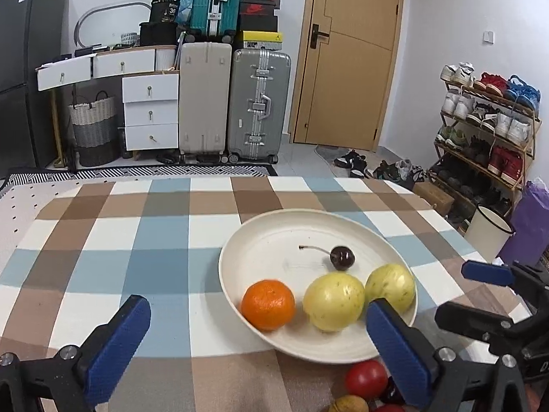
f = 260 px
Operator: Which one's nearer, the orange at [267, 305] or the cream plate?
(A) the cream plate (B) the orange
Robot: B
Operator: Confirm or deny: the orange at [267, 305] is wider than 2 centimetres.
(A) No (B) Yes
Robot: B
